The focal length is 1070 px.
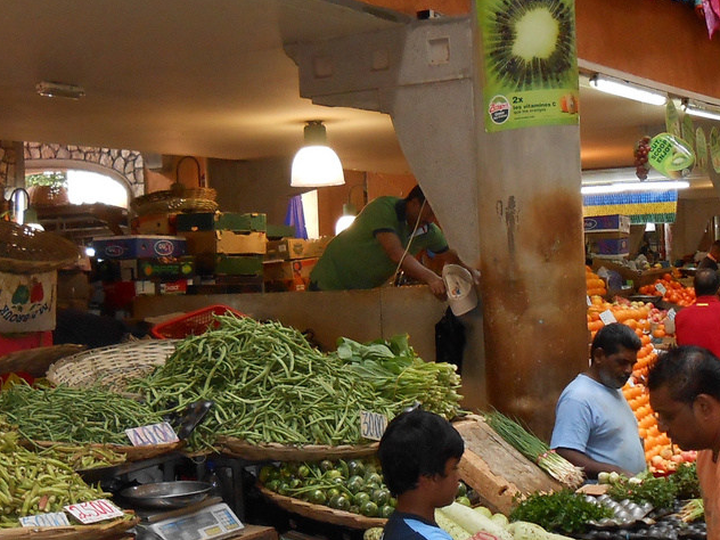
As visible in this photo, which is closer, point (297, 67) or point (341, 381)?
point (341, 381)

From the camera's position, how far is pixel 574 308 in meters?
6.91

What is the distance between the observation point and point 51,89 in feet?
28.4

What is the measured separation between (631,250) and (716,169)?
1417 centimetres

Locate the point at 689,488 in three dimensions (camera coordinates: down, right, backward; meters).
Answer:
(1.06, 1.60, -5.05)

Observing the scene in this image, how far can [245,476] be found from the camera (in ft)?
17.1

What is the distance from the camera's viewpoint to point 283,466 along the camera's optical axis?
498 centimetres

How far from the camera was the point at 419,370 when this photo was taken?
19.7 ft

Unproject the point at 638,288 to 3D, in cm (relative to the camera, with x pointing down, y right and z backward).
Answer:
(25, 363, -1364)

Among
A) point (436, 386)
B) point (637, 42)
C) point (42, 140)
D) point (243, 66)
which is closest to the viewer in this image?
point (436, 386)

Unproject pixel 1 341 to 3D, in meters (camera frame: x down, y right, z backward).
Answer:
(0.46, -2.27, -6.97)

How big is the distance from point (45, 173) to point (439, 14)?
46.4 feet

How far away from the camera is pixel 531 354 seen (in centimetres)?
685

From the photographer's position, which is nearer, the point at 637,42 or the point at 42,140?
the point at 637,42

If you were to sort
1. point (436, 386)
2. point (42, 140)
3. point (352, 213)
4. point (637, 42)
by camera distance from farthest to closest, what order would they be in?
1. point (352, 213)
2. point (42, 140)
3. point (637, 42)
4. point (436, 386)

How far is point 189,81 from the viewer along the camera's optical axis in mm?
9283

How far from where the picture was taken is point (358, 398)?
5.32 metres

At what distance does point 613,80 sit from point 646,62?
0.92m

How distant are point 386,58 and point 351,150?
6.64m

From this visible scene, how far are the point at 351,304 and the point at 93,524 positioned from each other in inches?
169

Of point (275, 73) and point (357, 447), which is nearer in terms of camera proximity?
point (357, 447)

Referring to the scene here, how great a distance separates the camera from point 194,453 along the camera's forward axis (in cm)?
501

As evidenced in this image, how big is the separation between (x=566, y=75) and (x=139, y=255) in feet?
18.6
